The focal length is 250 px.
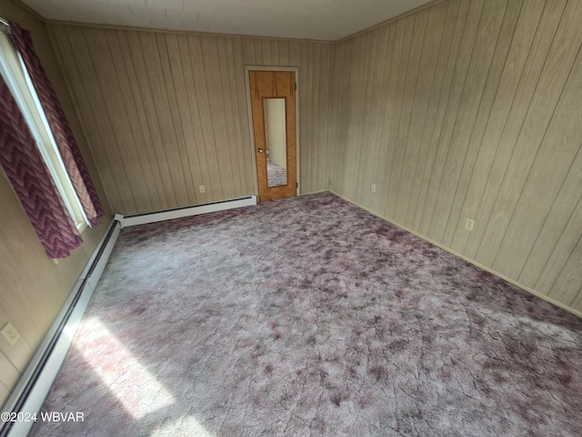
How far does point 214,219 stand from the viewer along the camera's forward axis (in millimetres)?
3775

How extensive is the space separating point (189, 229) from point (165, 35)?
2.43 meters

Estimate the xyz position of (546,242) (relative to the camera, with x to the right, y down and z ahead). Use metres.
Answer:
(2.10, 0.20, 2.08)

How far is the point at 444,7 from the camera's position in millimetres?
2406

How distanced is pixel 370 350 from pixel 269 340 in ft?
2.32

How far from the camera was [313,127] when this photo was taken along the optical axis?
4289 millimetres

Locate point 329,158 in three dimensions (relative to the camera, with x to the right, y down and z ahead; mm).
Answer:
(701, -1081, 4598)

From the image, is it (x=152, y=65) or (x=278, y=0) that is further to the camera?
(x=152, y=65)

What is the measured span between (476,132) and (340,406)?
2.56 meters

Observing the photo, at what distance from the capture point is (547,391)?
4.82 feet

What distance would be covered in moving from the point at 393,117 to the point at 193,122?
2.70 meters

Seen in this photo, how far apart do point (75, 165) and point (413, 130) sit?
360cm

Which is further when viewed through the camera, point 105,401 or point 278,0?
point 278,0

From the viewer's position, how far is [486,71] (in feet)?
7.25

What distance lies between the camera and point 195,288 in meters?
2.39

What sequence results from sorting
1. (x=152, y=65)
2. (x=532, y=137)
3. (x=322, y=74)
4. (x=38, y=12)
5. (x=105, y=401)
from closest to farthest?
(x=105, y=401)
(x=532, y=137)
(x=38, y=12)
(x=152, y=65)
(x=322, y=74)

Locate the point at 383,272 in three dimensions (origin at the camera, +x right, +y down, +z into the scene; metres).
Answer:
(0.92, 0.54, 2.54)

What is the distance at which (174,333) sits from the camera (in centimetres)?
191

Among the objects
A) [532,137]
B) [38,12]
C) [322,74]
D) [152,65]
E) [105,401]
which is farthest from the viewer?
[322,74]

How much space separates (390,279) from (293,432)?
1571 mm

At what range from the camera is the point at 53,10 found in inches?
94.2

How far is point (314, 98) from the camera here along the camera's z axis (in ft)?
13.6
